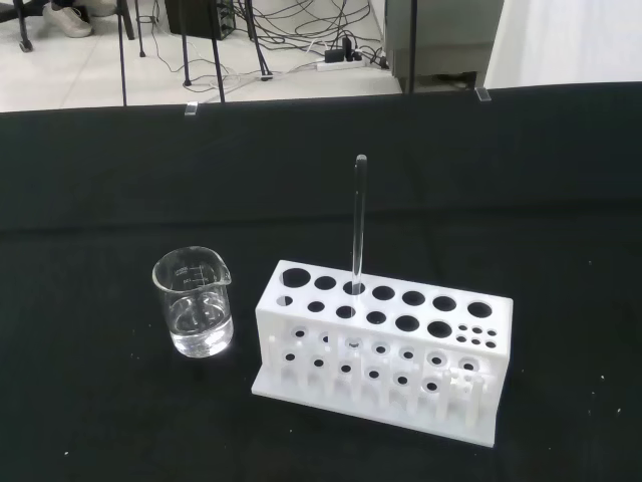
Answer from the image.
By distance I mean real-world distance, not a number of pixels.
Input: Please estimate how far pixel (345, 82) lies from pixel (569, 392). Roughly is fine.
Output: about 2.4 meters
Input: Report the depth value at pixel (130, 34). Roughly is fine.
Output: about 3.1 meters
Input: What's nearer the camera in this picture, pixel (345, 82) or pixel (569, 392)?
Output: pixel (569, 392)
